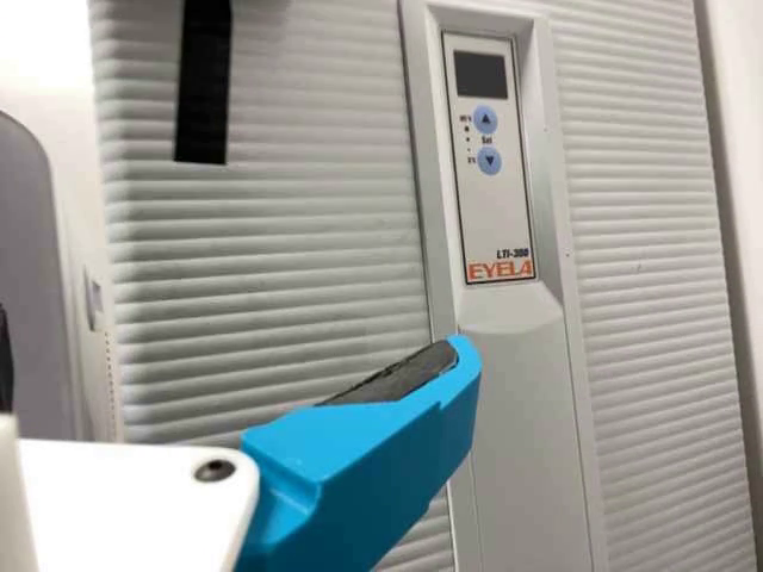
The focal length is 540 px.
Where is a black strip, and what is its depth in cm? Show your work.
Pixel: (203, 88)
Edges: (178, 80), (229, 83)
Span in pixels = √((229 − 178)² + (83 − 80)²) = 51 px
True span ≈ 1.4 cm
Depth = focal length × true span / span in pixels = 540 × 1.4 / 51 = 14.8 cm
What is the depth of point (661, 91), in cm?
19.9
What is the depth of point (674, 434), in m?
0.193
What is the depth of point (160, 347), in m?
0.151
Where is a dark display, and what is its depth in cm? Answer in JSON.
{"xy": [483, 74], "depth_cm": 18.4}
